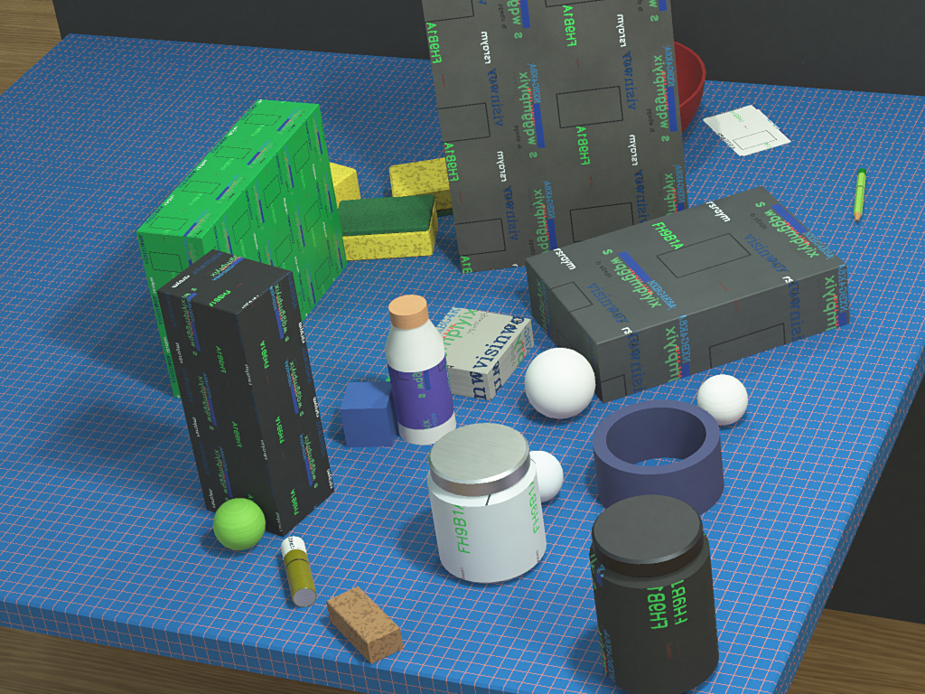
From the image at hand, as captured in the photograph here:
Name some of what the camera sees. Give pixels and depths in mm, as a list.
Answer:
- box (687,292): 1997 mm

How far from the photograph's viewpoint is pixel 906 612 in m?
2.71

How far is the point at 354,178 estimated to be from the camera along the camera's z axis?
7.494 ft

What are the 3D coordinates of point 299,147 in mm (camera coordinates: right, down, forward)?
(-140, -171, 2102)

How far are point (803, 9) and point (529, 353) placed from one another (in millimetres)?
511

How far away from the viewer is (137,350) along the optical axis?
2.14m

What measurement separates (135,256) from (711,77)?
0.60 m

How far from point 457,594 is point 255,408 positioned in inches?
8.00

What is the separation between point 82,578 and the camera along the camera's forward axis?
1.88 m

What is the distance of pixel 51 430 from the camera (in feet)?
6.73

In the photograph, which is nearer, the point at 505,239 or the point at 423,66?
the point at 505,239

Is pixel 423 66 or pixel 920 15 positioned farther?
pixel 423 66

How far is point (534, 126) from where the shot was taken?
2.10 m

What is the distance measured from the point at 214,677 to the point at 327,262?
77.2 centimetres

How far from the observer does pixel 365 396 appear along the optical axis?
77.44 inches

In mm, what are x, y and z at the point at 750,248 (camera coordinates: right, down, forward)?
(239, -82, 2042)

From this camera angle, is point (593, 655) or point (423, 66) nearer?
point (593, 655)

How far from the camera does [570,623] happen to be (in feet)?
5.77
